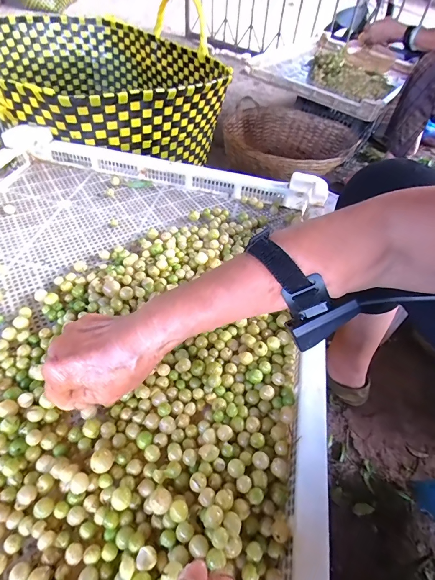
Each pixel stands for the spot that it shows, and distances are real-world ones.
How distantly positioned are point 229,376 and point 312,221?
19.0 centimetres

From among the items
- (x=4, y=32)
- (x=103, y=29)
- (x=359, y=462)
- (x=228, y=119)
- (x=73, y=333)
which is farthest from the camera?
(x=228, y=119)

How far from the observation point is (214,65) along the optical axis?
85.7cm

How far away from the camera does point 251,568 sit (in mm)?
247

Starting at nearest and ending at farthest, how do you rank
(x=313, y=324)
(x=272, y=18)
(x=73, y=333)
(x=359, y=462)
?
(x=73, y=333), (x=313, y=324), (x=359, y=462), (x=272, y=18)

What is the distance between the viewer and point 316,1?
6.787ft

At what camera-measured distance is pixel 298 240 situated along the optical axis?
0.271 m

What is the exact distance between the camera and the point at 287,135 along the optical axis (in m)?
1.621

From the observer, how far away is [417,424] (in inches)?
27.93

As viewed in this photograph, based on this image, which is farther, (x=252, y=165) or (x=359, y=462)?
(x=252, y=165)

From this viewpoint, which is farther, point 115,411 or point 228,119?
point 228,119

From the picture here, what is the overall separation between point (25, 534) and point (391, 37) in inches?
78.79

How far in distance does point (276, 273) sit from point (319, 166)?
1.096 m

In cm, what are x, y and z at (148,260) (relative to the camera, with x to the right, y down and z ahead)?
(-10.3, -4.3, 48.5)

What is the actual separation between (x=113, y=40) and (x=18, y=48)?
288mm

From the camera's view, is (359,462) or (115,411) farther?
(359,462)

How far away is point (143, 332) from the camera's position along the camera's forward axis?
26.2 cm

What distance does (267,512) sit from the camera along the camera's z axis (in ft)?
0.923

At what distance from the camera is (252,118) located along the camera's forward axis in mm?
1504

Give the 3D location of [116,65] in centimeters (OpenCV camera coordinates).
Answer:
(-34.7, -76.6, 111.2)

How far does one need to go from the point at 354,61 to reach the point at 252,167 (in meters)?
0.923

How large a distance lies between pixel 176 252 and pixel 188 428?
262 mm

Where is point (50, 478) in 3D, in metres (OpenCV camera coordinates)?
(-0.151, 0.171, 0.295)
